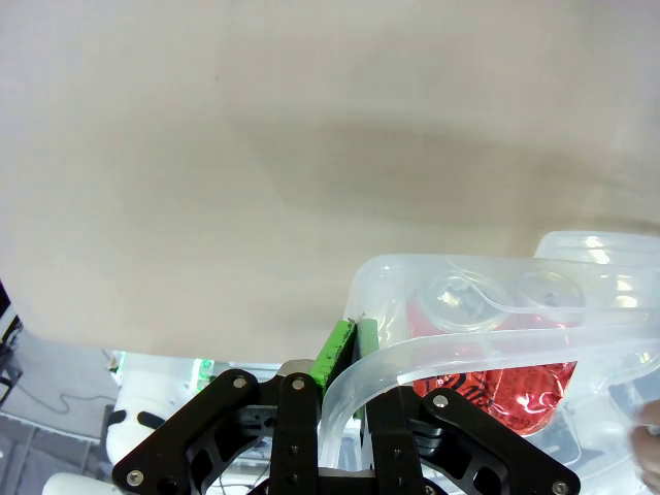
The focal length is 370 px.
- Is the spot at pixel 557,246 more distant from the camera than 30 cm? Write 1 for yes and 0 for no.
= 1
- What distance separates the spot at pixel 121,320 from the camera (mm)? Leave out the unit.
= 396
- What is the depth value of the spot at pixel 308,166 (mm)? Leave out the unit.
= 306
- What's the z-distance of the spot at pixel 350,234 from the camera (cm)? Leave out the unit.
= 34.7
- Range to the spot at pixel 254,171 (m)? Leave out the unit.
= 0.305
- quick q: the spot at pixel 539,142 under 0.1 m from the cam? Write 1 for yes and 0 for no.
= 0
